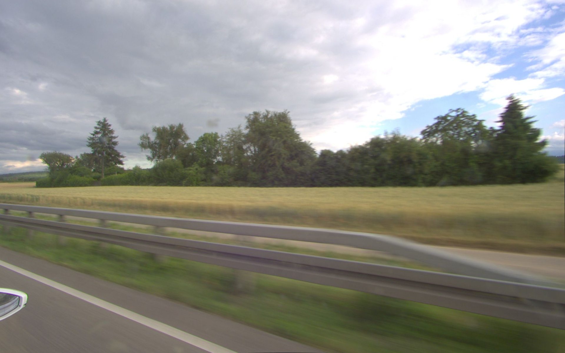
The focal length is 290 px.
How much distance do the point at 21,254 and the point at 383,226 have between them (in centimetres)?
1145

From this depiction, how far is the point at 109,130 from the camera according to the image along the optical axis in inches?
2665

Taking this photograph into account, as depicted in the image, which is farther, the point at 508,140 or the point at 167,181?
the point at 167,181

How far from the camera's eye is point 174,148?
2986 inches

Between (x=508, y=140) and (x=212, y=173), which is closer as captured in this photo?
(x=508, y=140)

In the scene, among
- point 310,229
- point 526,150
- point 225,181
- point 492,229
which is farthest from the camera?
point 225,181

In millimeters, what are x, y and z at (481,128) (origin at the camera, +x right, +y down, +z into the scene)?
(30269, -7907, 44063)

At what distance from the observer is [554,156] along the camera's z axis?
87.2 ft

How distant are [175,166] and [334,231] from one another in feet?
157

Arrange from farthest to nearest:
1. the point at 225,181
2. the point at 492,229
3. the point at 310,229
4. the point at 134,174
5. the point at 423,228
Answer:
the point at 134,174 > the point at 225,181 > the point at 310,229 > the point at 423,228 > the point at 492,229

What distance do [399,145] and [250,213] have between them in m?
24.2

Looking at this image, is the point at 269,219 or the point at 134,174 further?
the point at 134,174

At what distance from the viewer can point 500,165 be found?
28696mm

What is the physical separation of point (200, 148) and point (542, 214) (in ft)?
181

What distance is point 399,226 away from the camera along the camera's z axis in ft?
39.8

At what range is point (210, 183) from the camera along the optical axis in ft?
160

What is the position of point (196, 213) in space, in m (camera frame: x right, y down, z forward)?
(-5.46, 1.89, 18.24)

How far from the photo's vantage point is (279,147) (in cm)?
4373

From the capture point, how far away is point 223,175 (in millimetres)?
46199

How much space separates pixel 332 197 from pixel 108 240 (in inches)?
642

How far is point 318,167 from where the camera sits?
38.2m

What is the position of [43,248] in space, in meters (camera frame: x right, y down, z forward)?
(-5.65, 1.51, 6.82)

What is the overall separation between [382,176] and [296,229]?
2464 centimetres
